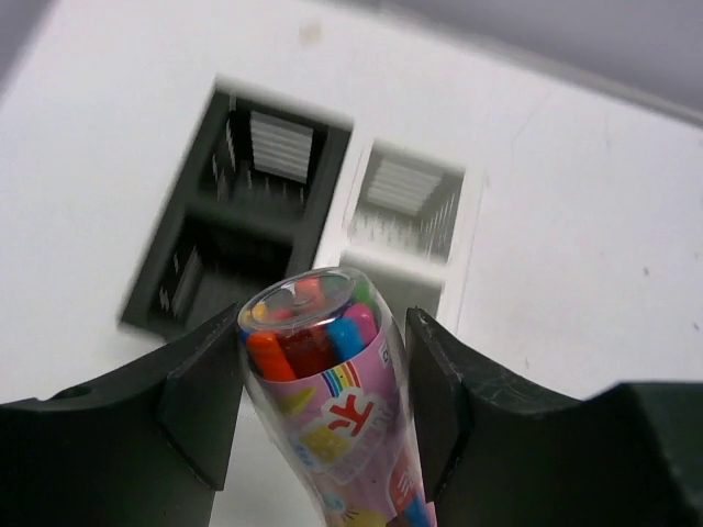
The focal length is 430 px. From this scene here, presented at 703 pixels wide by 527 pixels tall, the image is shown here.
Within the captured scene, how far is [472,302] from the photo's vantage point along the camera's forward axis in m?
0.439

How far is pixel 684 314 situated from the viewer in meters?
0.472

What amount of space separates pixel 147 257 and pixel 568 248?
42.1cm

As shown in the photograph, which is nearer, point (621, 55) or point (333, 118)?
point (333, 118)

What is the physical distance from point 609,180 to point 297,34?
0.400 m

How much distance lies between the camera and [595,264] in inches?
18.54

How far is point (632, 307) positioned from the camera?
1.523 feet

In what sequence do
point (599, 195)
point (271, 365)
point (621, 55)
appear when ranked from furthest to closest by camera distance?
point (621, 55), point (599, 195), point (271, 365)

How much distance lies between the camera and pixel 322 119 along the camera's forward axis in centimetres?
32.2

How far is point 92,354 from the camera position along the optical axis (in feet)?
1.228

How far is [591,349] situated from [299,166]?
1.151 ft

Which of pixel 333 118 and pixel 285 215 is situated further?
pixel 333 118

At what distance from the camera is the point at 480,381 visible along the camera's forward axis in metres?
0.083

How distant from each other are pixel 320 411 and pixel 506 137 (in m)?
0.463

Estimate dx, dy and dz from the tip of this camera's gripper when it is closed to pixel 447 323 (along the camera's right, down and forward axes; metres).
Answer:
(0.076, 0.021, 0.144)

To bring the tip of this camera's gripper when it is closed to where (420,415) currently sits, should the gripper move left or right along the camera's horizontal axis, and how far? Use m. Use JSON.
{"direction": "right", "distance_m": 0.027}

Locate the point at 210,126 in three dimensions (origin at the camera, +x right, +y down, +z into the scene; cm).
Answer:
(-9.5, -10.0, 30.6)

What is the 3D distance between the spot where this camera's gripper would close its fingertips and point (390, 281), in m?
0.171

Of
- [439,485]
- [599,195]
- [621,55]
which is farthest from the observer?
[621,55]

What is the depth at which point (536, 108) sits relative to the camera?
1.678 feet

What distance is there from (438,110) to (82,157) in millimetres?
378

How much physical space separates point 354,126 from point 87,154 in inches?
10.89

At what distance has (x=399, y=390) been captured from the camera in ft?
0.433

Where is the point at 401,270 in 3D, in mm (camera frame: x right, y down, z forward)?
(41, 2, 302)

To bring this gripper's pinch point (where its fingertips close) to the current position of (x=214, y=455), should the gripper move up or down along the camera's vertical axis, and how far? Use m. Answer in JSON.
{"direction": "down", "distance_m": 0.031}

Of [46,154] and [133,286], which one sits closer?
[133,286]

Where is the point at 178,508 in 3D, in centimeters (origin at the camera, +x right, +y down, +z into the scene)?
(-3.3, 4.9, 8.6)
